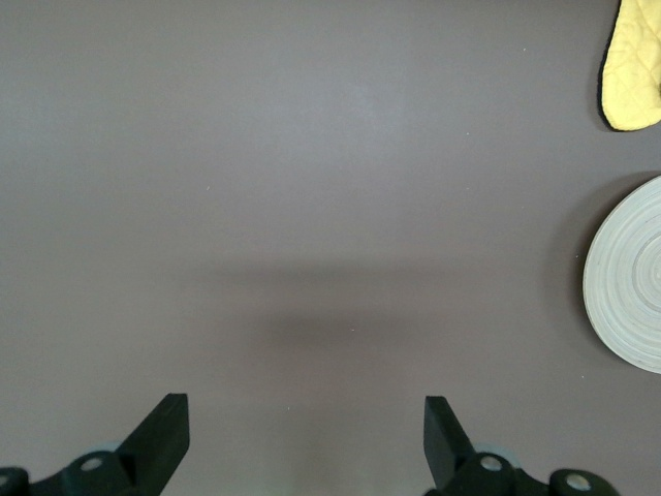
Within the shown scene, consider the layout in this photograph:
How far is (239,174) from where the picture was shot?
55.9cm

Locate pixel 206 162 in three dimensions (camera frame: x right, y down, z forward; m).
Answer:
(-0.178, -0.125, 0.557)

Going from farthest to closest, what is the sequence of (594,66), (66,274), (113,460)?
(66,274) → (594,66) → (113,460)

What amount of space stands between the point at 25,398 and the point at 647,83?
100.6 cm

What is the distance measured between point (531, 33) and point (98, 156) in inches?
24.07

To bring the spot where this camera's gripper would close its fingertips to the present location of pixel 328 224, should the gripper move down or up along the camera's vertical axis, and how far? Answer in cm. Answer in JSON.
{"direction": "up", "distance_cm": 10.2}

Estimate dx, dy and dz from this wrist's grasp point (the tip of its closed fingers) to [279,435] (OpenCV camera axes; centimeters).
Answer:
(-7.6, 22.7, 46.6)

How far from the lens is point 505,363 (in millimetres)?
606

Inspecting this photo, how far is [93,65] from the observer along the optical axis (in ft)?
1.758

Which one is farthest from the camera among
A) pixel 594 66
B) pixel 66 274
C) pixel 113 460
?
pixel 66 274

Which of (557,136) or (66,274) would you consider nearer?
(557,136)

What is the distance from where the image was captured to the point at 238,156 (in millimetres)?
554

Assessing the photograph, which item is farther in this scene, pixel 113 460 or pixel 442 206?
pixel 442 206

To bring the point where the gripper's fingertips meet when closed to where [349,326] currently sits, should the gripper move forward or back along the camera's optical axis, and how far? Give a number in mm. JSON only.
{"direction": "forward", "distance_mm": 432}

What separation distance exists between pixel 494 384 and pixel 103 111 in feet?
2.273

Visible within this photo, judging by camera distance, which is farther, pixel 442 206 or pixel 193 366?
pixel 193 366

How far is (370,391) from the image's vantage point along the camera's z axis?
615 millimetres

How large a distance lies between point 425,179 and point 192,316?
39.4 centimetres

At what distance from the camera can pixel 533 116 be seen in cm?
54.2

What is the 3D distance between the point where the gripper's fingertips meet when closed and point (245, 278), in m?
0.437

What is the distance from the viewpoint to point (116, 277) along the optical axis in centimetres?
58.8

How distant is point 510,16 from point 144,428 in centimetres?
61.2

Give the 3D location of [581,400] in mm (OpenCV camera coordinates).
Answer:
(385, 230, 616)

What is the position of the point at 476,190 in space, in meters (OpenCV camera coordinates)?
(0.201, -0.087, 0.561)

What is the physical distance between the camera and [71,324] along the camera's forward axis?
1.975 ft

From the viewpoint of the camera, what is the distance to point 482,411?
0.620 m

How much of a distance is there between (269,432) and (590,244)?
562mm
